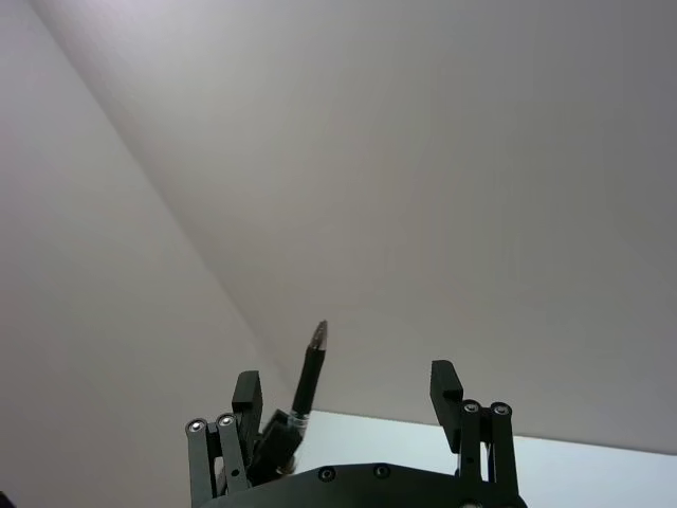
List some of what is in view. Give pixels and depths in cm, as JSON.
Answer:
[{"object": "pen", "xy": [309, 368], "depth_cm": 23.9}]

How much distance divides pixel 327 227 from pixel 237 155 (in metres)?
0.173

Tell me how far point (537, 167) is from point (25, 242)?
0.802 metres

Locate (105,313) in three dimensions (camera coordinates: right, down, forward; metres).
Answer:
(-0.423, 0.109, 0.759)

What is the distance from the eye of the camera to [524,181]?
326 mm

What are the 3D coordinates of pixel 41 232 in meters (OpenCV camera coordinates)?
(-0.523, -0.039, 0.735)

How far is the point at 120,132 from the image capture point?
0.840 metres

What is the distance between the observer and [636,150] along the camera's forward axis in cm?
26.4

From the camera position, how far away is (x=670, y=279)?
29.2 cm

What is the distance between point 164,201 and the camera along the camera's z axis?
87.1cm

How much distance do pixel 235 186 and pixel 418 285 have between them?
1.069 ft

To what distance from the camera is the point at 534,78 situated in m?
0.281

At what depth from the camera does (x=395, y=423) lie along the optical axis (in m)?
0.676

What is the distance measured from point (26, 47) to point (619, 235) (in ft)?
3.338

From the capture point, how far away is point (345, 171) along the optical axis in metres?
0.454

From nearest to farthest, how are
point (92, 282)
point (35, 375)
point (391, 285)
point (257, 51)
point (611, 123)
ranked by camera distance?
point (611, 123)
point (257, 51)
point (391, 285)
point (35, 375)
point (92, 282)

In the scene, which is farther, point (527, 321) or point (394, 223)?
point (394, 223)

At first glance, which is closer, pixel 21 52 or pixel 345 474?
pixel 345 474
